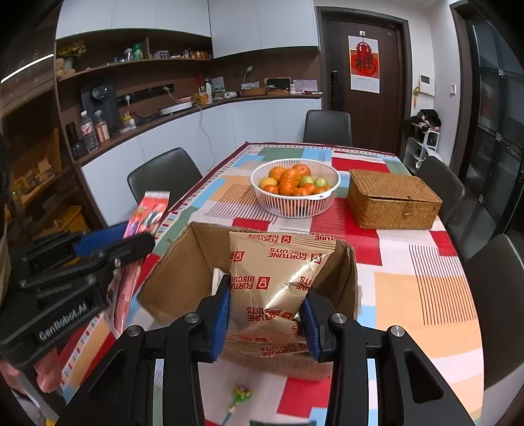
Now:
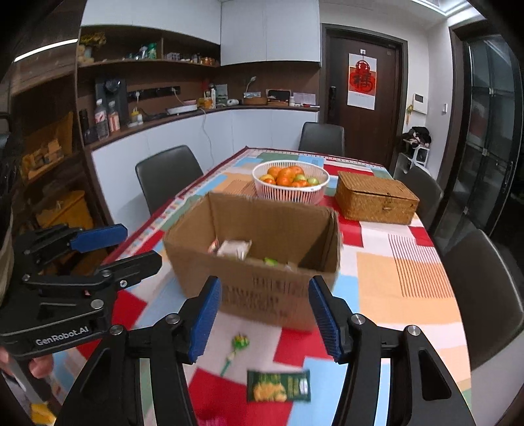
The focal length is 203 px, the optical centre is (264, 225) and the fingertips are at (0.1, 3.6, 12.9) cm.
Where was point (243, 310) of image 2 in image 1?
[244, 358]
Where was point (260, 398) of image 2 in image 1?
out of view
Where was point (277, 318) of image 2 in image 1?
[281, 366]
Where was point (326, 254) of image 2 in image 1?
[340, 294]
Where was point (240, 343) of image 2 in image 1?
[240, 397]
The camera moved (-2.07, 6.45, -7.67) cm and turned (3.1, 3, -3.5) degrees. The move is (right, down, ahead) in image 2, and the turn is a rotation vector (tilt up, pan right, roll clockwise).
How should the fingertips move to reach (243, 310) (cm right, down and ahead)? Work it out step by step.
Same point in image 1: (244, 358)
Lens distortion: too large to triangulate
Depth ≈ 28.7 cm
Right of the camera ≈ -3.3 cm
Down from the camera ≈ 12.8 cm
From the fingertips = (right, down, depth) - fingertips = (-3.3, 12.8, 28.7) - (0.1, 3.6, 12.9) = (-3.4, 9.2, 15.8) cm
Between the fingers? no
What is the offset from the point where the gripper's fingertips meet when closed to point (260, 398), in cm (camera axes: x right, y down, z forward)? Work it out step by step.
Same point in image 1: out of view, so can't triangulate
Depth ≈ 19.4 cm
Right of the camera ≈ -0.6 cm
Down from the camera ≈ 22.8 cm
From the fingertips = (right, down, depth) - fingertips = (-0.6, 22.8, 19.4) - (0.1, 3.6, 12.9) = (-0.7, 19.2, 6.5) cm
Between the fingers? no
